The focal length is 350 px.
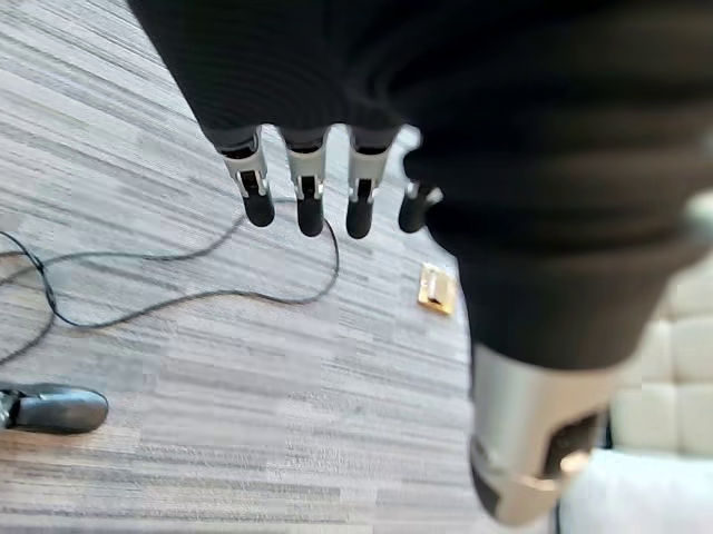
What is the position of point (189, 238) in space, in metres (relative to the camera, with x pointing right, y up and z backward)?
(-0.302, 0.084, -0.610)

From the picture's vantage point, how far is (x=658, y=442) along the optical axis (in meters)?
1.069

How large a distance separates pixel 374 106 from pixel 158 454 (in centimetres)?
62.8

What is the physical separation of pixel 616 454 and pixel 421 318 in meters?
0.719

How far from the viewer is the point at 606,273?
0.169ft

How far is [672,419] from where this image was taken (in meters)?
1.059

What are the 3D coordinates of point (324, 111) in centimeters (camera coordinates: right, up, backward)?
(-1.0, 4.4, -8.8)

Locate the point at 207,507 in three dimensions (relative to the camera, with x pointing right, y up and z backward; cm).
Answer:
(-24.6, -35.0, -55.3)

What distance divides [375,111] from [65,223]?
0.640 m

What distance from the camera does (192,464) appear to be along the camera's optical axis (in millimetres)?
551

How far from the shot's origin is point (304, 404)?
0.664 meters

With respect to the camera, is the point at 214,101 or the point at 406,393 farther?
the point at 406,393

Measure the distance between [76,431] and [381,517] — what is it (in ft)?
1.844

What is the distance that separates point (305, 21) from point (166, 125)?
697 mm

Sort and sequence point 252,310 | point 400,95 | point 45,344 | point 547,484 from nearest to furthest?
point 400,95 < point 547,484 < point 45,344 < point 252,310

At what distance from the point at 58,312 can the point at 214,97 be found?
588 mm

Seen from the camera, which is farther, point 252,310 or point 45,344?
point 252,310

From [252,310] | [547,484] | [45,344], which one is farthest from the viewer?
[252,310]

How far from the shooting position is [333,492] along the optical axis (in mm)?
669

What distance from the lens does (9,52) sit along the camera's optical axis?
531 mm

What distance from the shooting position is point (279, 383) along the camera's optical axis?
2.113ft

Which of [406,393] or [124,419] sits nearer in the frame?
[124,419]

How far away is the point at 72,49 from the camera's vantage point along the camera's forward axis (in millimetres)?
574
